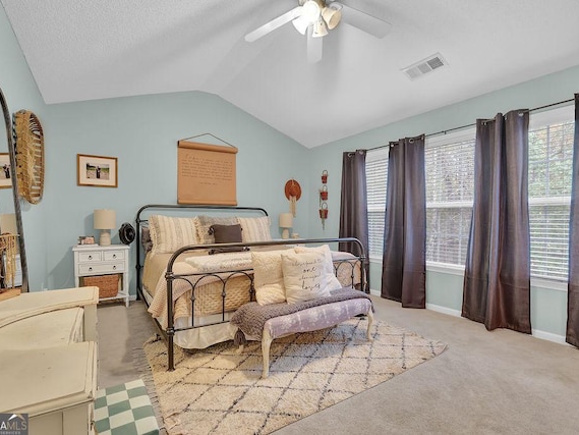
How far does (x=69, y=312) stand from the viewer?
1.17 m

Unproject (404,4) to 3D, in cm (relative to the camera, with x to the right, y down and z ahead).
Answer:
(86, -159, 224)

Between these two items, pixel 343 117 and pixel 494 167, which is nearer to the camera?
pixel 494 167

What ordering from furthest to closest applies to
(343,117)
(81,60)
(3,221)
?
(343,117) > (81,60) > (3,221)

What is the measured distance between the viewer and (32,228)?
8.43 feet

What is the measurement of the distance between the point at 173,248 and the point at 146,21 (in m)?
2.15

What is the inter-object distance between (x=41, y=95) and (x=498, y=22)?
412cm

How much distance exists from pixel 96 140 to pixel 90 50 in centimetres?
138

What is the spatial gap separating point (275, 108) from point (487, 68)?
2.52m

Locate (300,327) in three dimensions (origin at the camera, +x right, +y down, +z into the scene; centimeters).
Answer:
(8, 74, 201)

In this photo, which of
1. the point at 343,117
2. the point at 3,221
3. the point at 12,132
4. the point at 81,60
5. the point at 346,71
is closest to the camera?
the point at 3,221

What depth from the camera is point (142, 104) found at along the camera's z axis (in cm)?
380

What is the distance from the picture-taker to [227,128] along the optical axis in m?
4.39

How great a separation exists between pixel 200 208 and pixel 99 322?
1.82 meters

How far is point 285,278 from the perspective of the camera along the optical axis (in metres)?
2.17

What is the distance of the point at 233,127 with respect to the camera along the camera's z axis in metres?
4.44

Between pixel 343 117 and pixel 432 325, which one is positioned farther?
pixel 343 117

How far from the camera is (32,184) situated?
2446 mm

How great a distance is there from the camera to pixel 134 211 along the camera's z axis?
3774 millimetres

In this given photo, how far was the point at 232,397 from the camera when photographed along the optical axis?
1.71 meters

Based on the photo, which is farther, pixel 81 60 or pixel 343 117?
pixel 343 117

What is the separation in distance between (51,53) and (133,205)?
5.95 feet

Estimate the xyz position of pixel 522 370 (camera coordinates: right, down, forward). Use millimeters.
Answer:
(1604, 1051, 2057)
